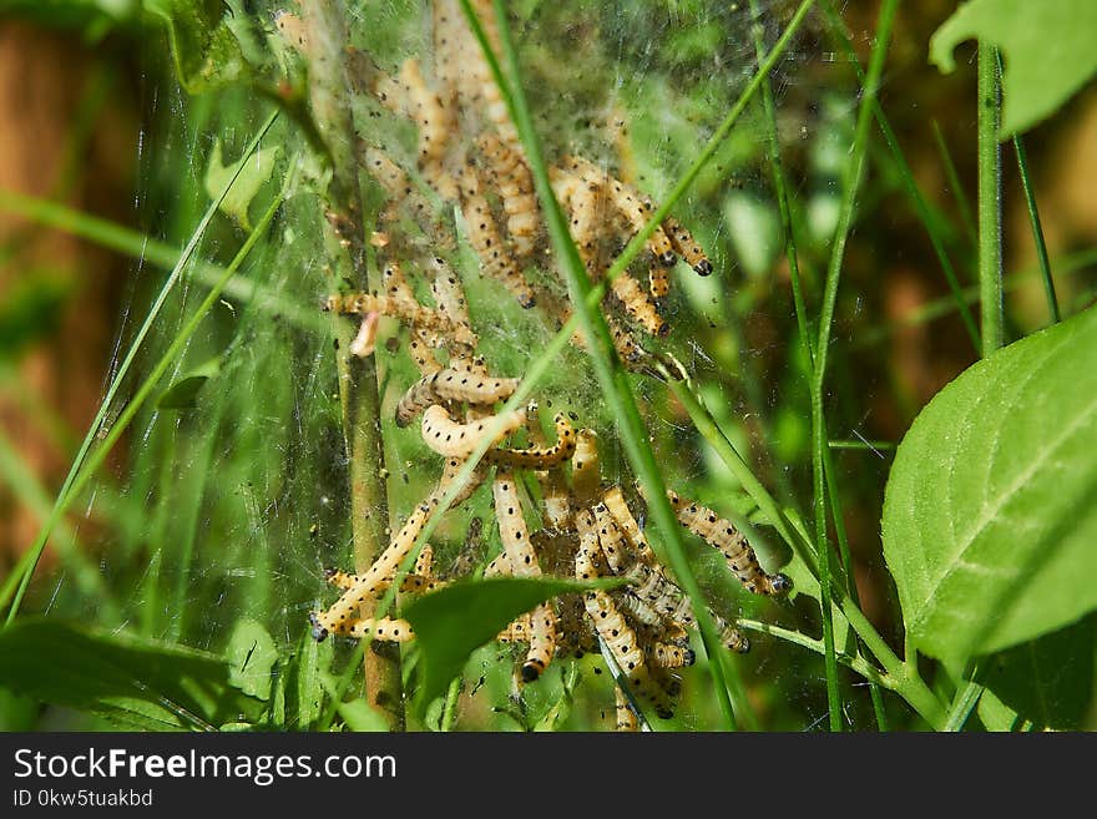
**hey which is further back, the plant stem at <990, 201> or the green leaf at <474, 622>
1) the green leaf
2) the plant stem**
2

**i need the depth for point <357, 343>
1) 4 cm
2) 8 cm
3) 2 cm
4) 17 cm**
4

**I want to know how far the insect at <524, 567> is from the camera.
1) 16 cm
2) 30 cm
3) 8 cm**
1

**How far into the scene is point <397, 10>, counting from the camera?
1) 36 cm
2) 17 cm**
2

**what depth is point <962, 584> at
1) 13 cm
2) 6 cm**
1

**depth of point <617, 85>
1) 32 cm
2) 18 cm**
2

